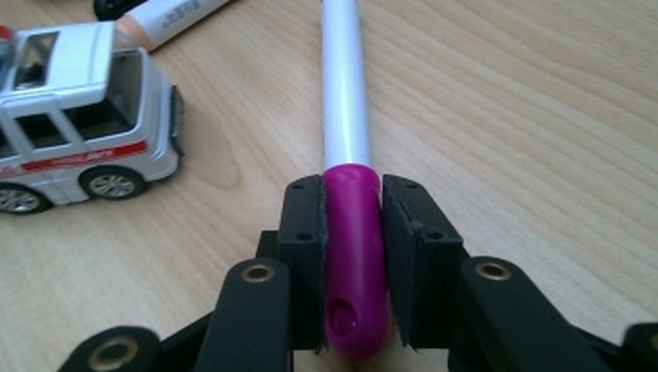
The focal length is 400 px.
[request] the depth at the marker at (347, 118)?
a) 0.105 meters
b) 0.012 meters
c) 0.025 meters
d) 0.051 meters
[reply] a
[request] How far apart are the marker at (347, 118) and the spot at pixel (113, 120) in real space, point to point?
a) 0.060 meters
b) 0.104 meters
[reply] a
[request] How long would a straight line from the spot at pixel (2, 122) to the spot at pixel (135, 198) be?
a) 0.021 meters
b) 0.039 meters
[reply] b
